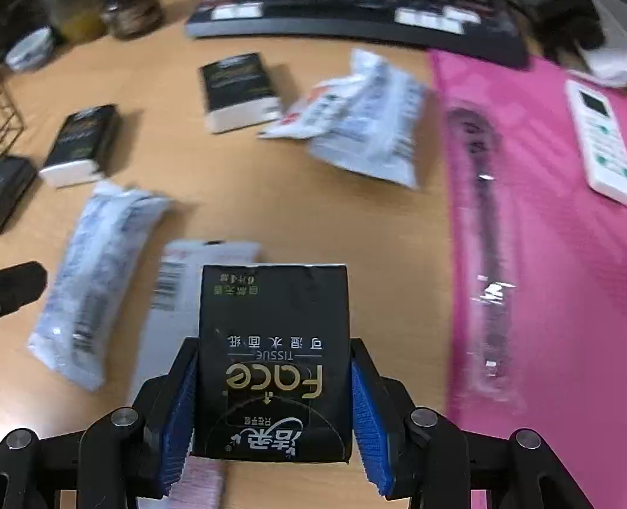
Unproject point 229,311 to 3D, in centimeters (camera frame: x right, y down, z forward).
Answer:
(-2.5, 1.7, 10.7)

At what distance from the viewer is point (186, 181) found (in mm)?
208

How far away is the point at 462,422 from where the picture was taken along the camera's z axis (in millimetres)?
142

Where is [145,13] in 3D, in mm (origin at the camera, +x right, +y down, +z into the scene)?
(-165, -251, 287)

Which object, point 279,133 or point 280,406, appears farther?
point 279,133

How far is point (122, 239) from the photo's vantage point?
168 mm

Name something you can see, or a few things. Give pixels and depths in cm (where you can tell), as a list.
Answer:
- black tissue pack (274, 358): 10.2 cm
- pink mat (585, 305)
- white remote (600, 139)

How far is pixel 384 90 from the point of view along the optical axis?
198 mm

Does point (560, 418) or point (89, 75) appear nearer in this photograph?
point (560, 418)

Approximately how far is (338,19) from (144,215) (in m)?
0.223

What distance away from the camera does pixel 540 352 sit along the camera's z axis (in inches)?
6.06

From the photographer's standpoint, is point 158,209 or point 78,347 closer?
point 78,347

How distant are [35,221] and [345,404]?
237 millimetres

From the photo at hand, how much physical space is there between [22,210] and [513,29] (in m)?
0.431

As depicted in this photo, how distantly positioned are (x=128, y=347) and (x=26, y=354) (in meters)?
0.074

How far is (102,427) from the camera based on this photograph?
0.212 feet

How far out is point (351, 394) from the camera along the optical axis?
3.94 inches

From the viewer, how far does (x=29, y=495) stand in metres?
0.042
